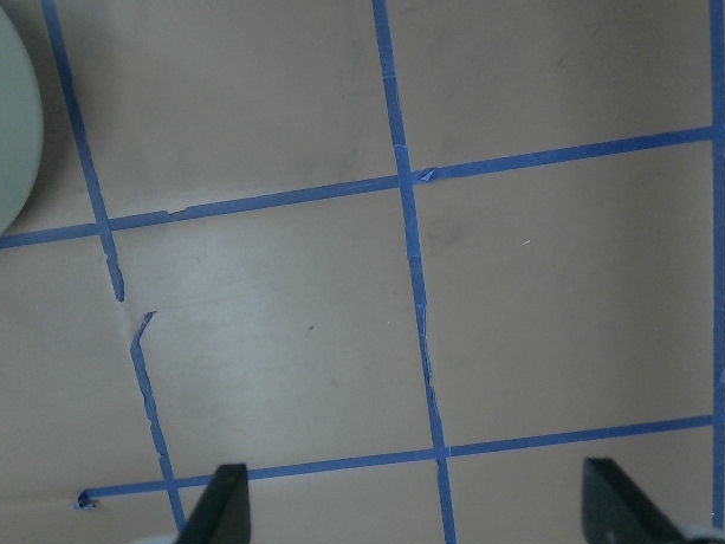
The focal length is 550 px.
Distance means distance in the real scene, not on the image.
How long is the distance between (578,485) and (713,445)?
0.390 feet

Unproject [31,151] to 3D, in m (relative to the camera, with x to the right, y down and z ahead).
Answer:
(-0.244, -0.089, 0.408)

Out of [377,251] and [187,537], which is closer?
[187,537]

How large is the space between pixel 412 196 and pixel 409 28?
0.12m

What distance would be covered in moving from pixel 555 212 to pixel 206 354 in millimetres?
308

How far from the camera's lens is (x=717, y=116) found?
1.316 ft

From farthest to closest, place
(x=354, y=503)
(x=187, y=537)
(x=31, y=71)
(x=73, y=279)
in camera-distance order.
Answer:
(x=354, y=503), (x=73, y=279), (x=31, y=71), (x=187, y=537)

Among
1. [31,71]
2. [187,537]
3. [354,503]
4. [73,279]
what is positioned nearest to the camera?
[187,537]

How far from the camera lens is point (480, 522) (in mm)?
494

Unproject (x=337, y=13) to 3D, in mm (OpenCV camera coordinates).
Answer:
(-18, -187, 399)

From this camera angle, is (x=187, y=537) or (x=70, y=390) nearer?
(x=187, y=537)

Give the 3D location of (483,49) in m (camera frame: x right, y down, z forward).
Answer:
(0.088, -0.162, 0.400)

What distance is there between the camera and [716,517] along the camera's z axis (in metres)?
0.48

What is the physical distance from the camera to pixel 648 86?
0.40 m

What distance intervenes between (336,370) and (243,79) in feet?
0.80

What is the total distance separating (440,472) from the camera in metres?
0.48

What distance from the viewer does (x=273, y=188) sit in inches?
16.97

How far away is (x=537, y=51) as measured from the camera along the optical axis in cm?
39.8

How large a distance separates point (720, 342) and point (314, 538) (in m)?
0.39

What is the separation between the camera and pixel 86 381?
477mm

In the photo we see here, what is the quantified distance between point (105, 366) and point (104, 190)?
150mm

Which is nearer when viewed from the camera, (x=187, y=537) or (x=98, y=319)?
(x=187, y=537)

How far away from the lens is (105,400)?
1.578 feet
